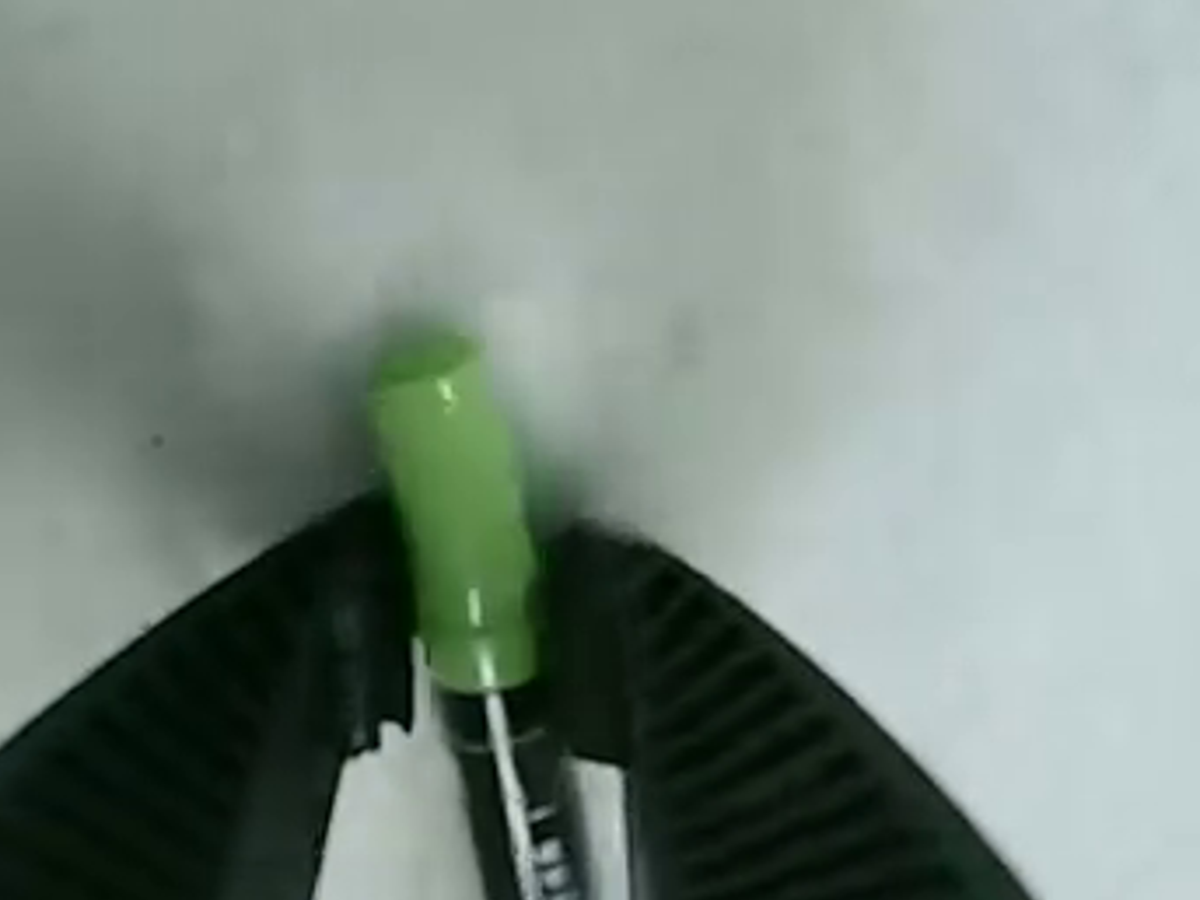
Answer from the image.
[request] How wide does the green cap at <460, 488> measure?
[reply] 1.0 centimeters
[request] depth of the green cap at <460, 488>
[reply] 13.4 centimeters
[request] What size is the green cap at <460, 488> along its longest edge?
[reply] 3.0 centimeters
